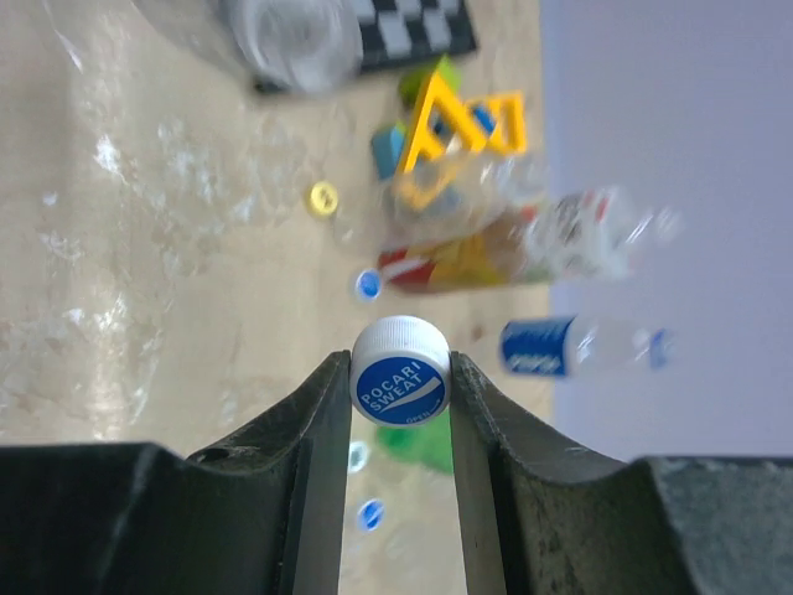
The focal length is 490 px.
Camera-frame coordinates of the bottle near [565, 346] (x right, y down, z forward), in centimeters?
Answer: 15.1, 3.9, 46.2
